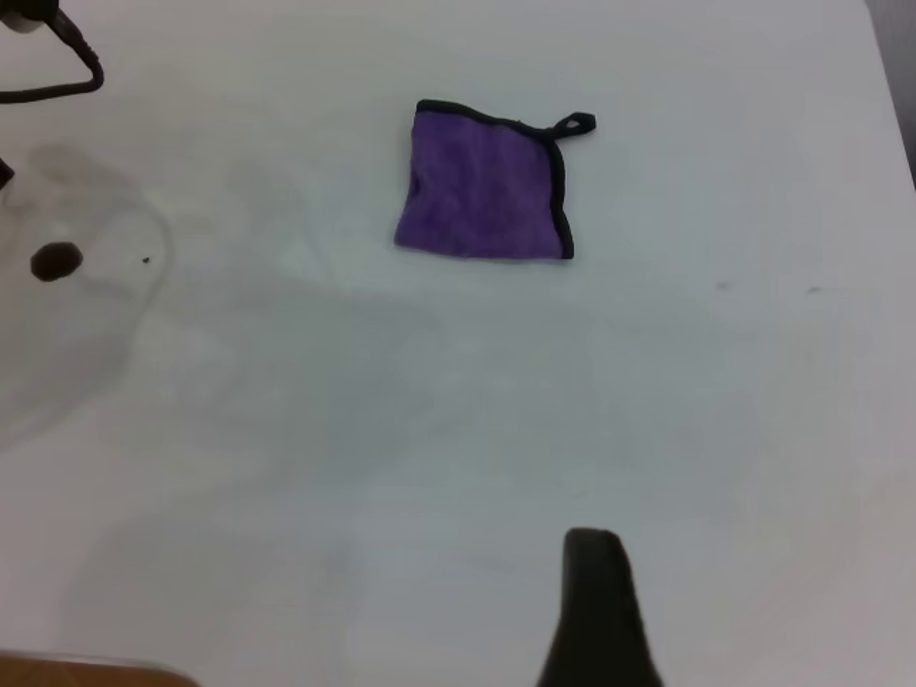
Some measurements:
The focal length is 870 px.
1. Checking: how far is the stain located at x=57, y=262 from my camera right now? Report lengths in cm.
roughly 55.5 centimeters
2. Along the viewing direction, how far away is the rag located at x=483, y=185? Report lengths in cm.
roughly 58.1 centimeters
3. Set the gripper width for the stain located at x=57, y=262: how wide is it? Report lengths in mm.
roughly 32 millimeters
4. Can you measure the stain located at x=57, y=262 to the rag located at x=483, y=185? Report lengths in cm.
roughly 27.6 centimeters
